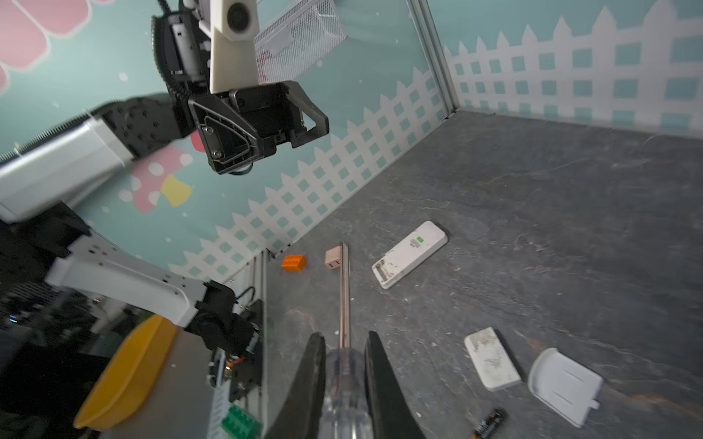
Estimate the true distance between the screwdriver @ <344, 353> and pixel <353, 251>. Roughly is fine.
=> Roughly 463 mm
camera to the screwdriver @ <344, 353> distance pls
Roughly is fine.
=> Roughly 84 mm
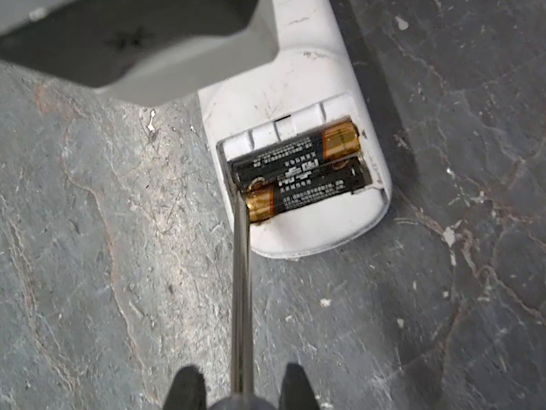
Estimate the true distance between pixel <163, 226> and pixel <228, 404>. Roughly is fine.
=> Roughly 105 mm
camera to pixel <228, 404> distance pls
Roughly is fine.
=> Roughly 91 mm
